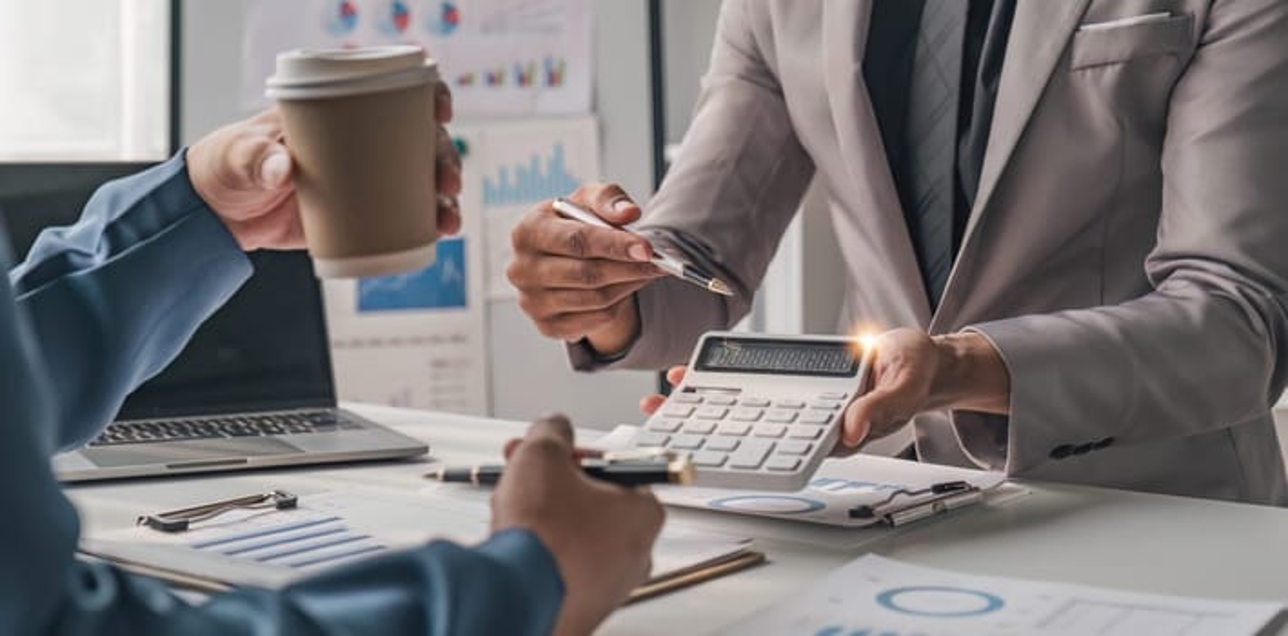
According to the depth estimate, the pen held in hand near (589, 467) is 120 cm from the camera.
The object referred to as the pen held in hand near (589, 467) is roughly 13 cm long.
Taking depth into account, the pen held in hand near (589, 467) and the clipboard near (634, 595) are 11 cm apart.
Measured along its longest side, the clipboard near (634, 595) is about 36 cm.
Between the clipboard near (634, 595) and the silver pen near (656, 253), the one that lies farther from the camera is the silver pen.
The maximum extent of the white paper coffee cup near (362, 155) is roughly 12 cm.
